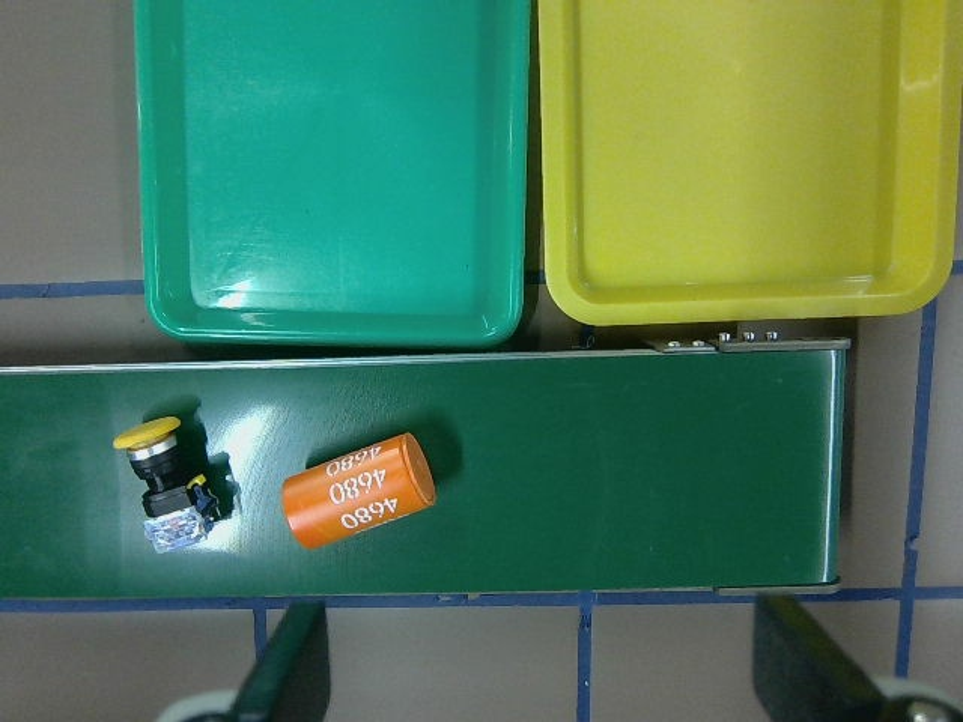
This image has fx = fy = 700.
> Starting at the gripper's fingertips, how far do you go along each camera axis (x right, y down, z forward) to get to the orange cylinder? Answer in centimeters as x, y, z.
[-7.9, 1.6, 24.7]
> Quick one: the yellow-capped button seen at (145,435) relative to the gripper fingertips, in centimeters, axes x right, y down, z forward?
[-21.4, -1.3, 25.6]
